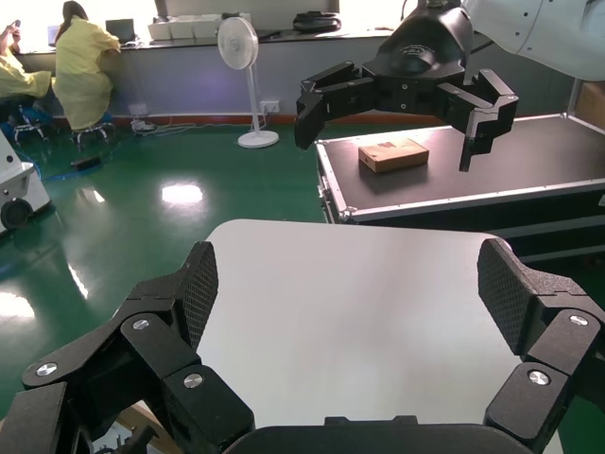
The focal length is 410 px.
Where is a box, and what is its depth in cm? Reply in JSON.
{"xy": [385, 156], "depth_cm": 159.6}
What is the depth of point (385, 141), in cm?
174.9
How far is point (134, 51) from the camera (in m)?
3.109
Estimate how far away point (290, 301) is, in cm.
65.4
